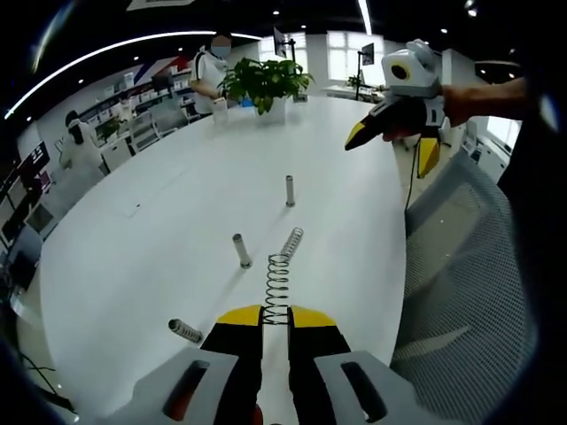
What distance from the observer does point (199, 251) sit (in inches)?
10.88

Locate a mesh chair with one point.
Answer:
(462, 266)

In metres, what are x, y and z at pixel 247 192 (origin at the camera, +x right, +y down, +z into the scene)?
(-0.064, -0.058, 0.378)

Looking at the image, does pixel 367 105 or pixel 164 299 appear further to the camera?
pixel 367 105

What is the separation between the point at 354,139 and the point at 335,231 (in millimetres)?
143

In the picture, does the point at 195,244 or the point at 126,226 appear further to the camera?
the point at 126,226

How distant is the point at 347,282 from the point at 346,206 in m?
0.153

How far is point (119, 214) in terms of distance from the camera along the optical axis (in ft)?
1.229

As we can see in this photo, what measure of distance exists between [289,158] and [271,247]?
0.969ft

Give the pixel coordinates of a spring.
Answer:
(277,282)

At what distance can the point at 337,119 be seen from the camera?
0.787 m

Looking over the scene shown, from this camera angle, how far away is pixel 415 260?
26.5 centimetres

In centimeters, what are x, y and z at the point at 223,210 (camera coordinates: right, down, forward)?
(-10.4, -2.0, 34.3)

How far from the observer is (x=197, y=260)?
0.263 metres

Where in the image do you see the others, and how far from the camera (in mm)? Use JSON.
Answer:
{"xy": [241, 251], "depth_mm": 227}

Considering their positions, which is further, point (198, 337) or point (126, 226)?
point (126, 226)

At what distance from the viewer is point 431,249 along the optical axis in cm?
24.6

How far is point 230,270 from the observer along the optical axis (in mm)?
248

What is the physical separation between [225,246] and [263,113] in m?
0.661

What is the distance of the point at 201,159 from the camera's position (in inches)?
21.09
